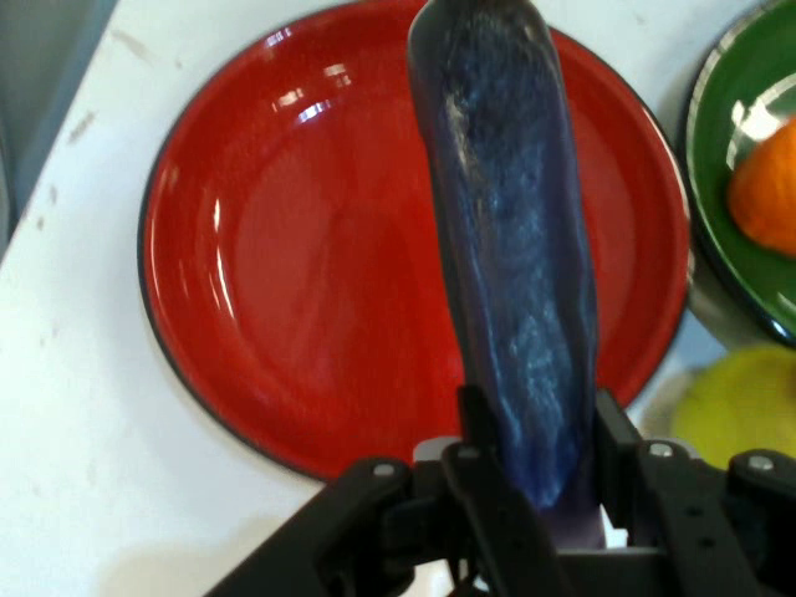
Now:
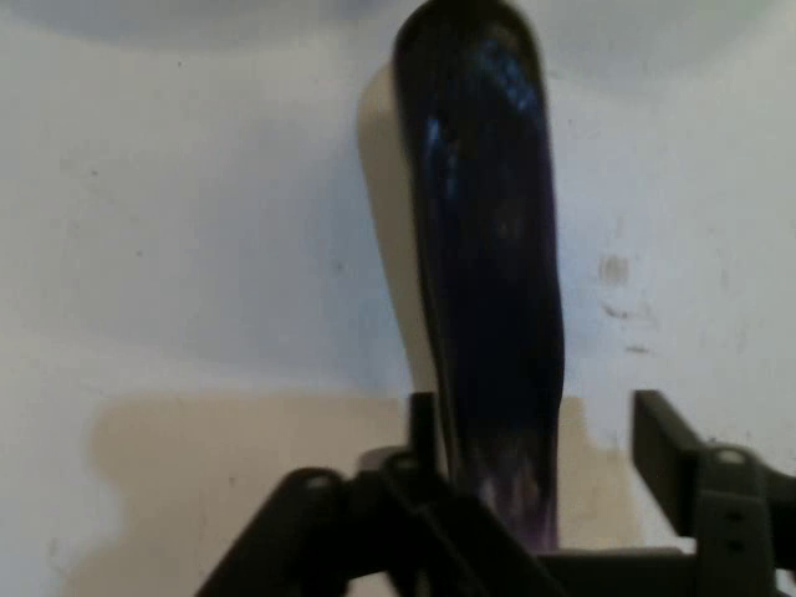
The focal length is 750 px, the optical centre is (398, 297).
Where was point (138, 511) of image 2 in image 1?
out of view
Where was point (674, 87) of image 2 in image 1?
out of view
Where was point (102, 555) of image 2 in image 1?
out of view
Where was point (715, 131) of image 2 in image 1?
out of view
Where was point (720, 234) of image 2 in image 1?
out of view
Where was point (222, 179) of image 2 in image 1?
out of view
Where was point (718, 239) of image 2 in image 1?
out of view
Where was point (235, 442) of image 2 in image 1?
out of view
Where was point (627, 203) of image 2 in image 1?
out of view
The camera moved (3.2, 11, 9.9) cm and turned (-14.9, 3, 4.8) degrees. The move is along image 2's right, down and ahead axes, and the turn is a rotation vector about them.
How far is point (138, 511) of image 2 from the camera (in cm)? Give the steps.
In image 1: out of view, so can't triangulate
Depth by eye ≈ 23.0 cm
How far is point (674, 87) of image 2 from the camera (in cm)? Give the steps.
In image 1: out of view, so can't triangulate
Depth by eye ≈ 24.2 cm
